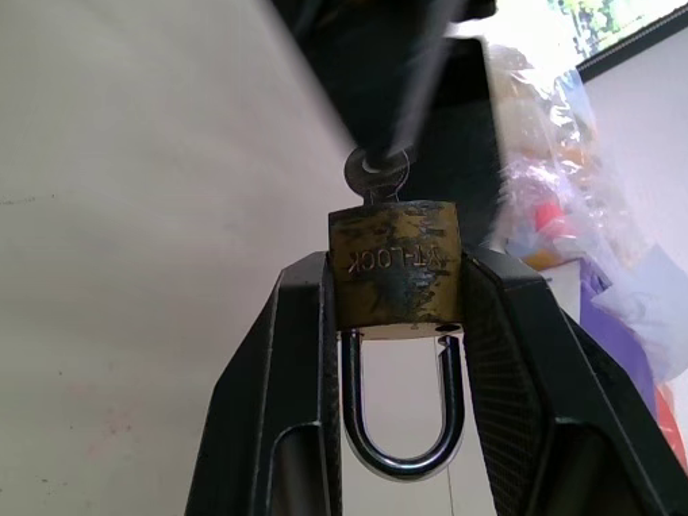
shallower of pixel column 345, row 19 and pixel column 608, row 196:
pixel column 345, row 19
the small silver key at column 379, row 176 ↔ the brass padlock at column 392, row 266 distance (meters):
0.021
sensor-to-small silver key at column 379, row 176 distance (meters):
0.102
measured depth of pixel column 50, row 365 (meters):
0.159
depth of the brass padlock at column 392, row 266 (meters):
0.091
viewer distance to pixel column 346, row 301 (meters):
0.093
pixel column 81, row 355 z distance from camera (meters):
0.166
